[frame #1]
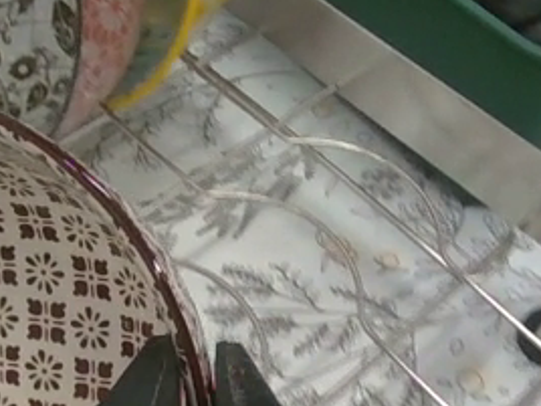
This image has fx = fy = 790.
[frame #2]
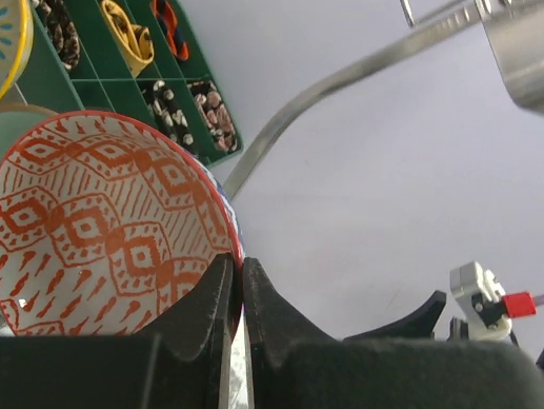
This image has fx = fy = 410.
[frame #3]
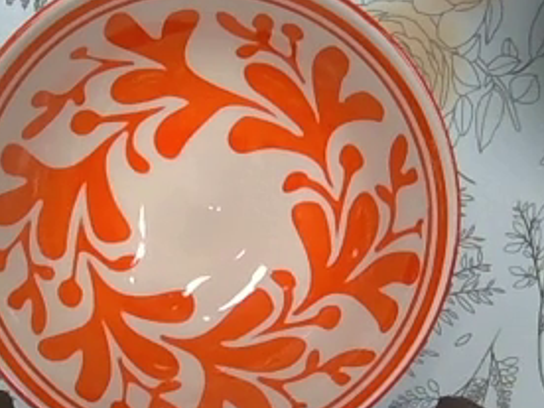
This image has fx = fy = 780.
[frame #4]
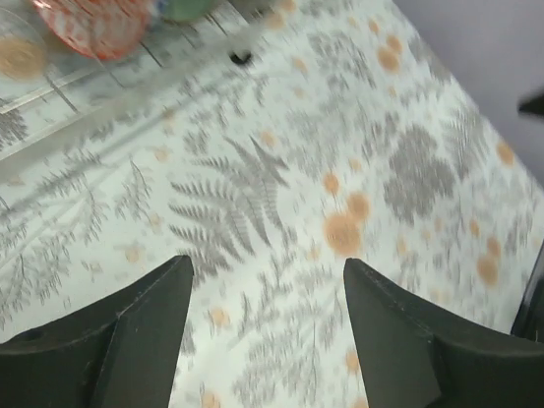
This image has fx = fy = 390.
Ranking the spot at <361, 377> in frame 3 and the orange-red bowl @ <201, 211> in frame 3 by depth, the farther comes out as the orange-red bowl @ <201, 211> in frame 3.
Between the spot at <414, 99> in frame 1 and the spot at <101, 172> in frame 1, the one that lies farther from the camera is the spot at <101, 172> in frame 1.
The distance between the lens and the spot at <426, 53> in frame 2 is 54.9 cm.
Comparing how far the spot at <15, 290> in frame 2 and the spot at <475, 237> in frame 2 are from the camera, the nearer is the spot at <15, 290> in frame 2.
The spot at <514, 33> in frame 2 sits 19.1 cm from the camera.
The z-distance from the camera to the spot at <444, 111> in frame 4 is 54.9 cm.
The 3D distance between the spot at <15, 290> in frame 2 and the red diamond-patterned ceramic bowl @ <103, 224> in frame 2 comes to 4.7 cm.
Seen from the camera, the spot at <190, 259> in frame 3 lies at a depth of 21.6 cm.
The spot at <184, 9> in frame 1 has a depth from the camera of 24.3 cm.
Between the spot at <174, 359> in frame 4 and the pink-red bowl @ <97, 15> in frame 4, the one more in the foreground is the spot at <174, 359> in frame 4.
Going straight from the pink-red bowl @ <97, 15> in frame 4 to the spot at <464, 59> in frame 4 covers 54.2 cm.
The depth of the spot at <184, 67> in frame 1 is 35.7 cm.
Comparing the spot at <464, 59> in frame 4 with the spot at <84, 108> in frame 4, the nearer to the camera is the spot at <84, 108> in frame 4.
